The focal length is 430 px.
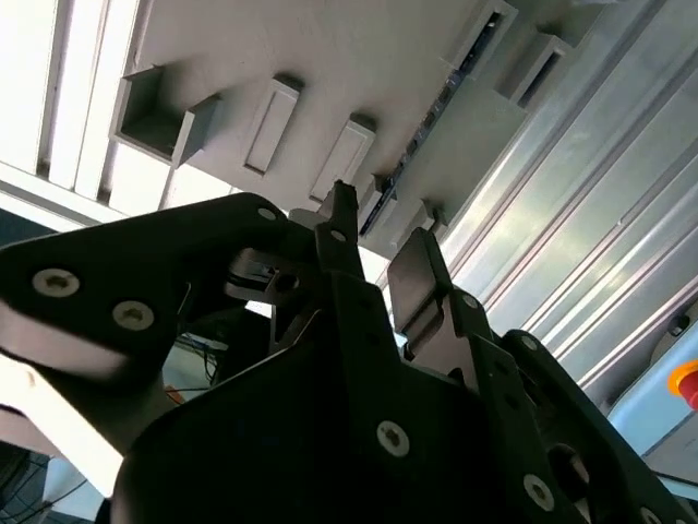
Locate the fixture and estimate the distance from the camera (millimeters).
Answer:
[326,56], 232 millimeters

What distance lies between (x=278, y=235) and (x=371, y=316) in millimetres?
35

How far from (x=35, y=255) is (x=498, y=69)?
0.761 feet

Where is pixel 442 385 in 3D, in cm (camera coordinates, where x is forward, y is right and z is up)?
(9.0, 2.0, -2.6)

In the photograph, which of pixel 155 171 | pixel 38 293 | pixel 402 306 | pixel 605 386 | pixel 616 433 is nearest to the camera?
pixel 38 293

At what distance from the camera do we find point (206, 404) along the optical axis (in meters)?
0.066

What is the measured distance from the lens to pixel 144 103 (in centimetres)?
23.5

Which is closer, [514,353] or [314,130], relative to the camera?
[514,353]

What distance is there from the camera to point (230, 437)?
0.063m

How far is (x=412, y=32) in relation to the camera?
0.736ft

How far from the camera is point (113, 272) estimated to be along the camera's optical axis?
0.248 feet

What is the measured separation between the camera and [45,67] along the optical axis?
24.7cm

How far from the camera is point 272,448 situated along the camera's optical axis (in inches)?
2.54

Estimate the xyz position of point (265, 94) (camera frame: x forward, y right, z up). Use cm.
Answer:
(23.4, -4.5, 8.9)

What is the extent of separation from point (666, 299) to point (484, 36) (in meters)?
0.241

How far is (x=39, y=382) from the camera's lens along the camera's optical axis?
0.216 ft

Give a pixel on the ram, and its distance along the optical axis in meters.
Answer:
(436, 108), 0.231 meters

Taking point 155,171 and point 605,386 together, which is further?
point 605,386

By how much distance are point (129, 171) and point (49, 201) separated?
0.066 meters
